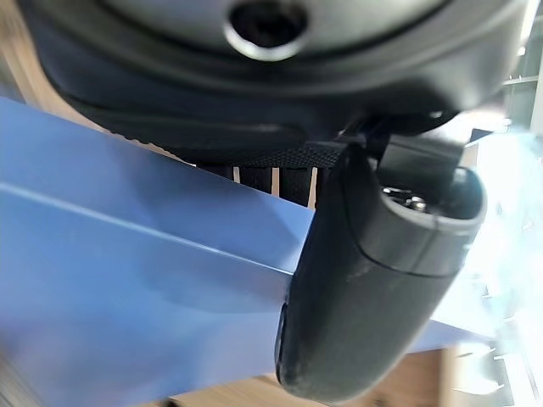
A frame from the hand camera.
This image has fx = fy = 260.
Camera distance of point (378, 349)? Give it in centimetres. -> Approx. 6.8 centimetres
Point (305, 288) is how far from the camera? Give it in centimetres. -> Approx. 7.0 centimetres
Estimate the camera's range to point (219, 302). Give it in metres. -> Approx. 0.100 metres
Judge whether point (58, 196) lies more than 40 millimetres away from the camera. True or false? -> True
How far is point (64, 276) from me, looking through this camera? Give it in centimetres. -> Approx. 9.1 centimetres
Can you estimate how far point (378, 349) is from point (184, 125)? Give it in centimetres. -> Approx. 7.3 centimetres
